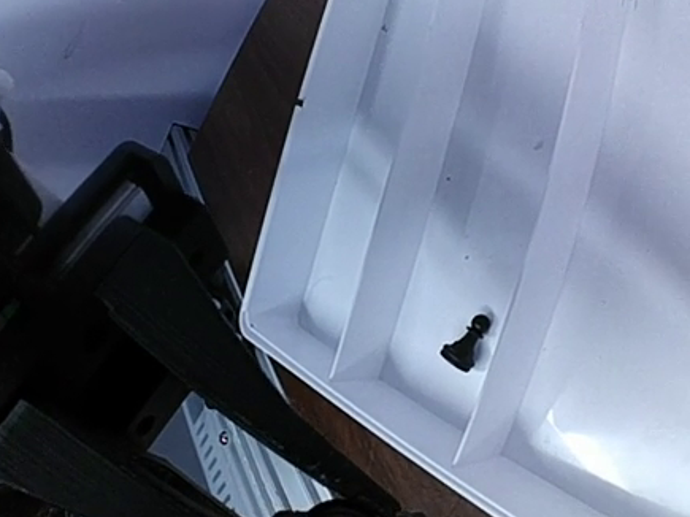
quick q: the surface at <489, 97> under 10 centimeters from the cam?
No.
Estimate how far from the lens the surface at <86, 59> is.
47 centimeters.
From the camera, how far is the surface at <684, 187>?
16 centimeters.
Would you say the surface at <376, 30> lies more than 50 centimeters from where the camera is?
No.
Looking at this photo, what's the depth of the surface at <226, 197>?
44 centimeters.
